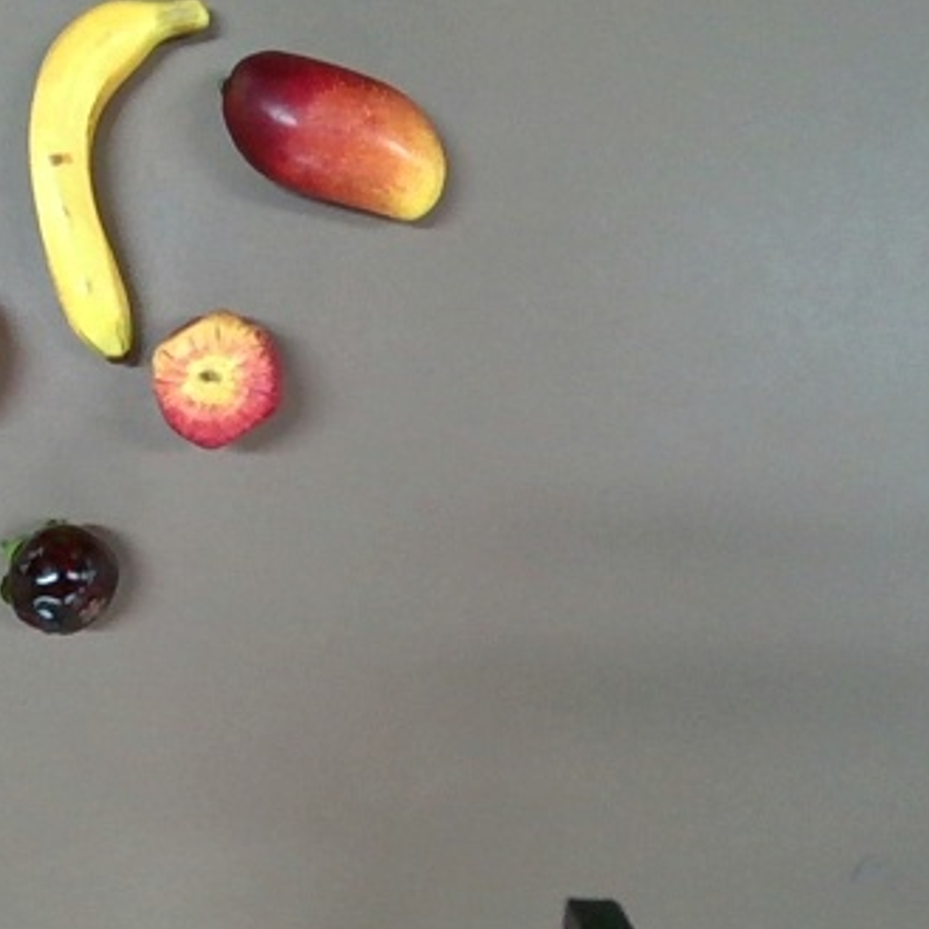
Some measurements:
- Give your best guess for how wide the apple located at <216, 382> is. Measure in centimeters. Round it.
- 7 cm
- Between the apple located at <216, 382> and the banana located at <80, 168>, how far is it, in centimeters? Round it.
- 14 cm
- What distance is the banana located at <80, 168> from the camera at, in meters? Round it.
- 0.57 m
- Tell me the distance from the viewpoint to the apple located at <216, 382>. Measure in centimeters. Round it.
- 55 cm
